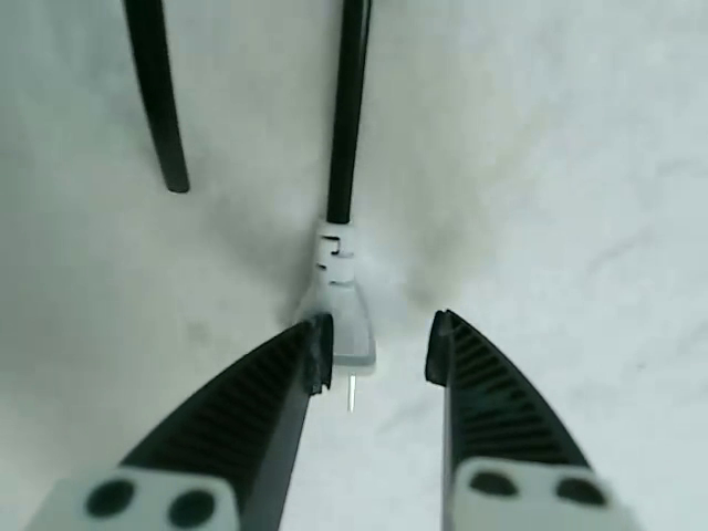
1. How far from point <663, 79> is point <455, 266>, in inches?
About 2.4 in apart.
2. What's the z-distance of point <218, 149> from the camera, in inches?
The camera is 4.6 in from point <218, 149>.
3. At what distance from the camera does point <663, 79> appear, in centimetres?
10.6 cm from the camera.
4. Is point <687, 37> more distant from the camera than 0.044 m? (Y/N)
Y
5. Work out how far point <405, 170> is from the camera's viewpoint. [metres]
Approximately 0.119 m.
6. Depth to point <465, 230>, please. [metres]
Its depth is about 0.126 m.
